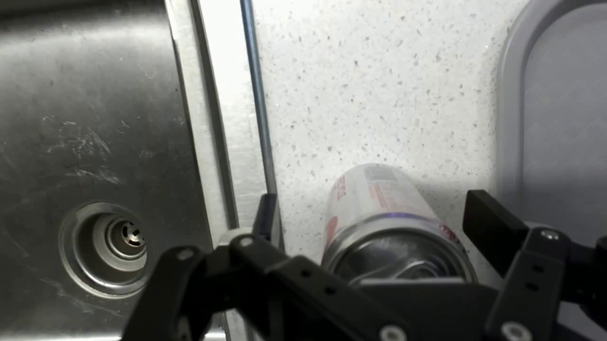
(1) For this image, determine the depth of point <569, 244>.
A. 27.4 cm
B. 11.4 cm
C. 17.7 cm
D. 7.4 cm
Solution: B
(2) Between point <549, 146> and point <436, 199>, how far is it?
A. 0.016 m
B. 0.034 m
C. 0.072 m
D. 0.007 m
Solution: C
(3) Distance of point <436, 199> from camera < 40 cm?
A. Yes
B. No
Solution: A
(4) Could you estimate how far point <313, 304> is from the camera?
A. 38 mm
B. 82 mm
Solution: B
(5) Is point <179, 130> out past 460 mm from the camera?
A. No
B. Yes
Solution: A
